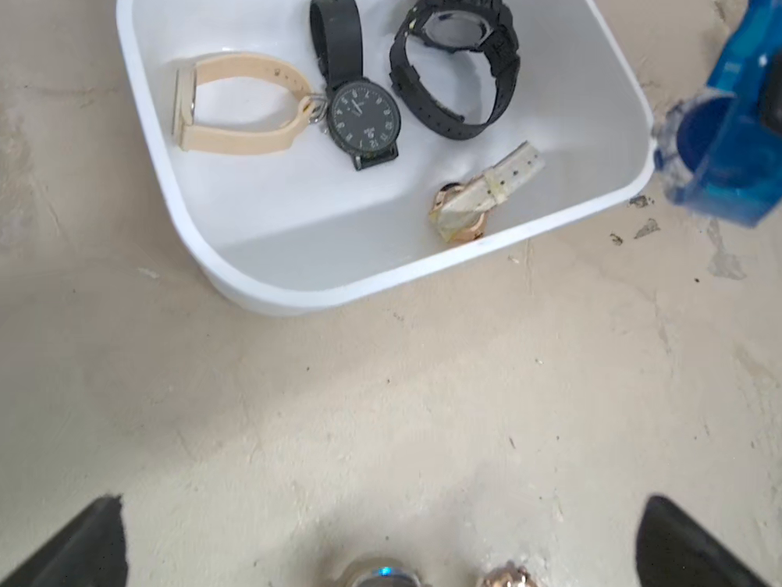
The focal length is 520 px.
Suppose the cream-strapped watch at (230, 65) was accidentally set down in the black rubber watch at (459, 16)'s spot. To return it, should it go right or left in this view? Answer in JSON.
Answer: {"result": "left"}
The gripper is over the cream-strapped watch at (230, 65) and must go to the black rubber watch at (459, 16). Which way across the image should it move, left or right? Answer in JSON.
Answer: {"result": "right"}
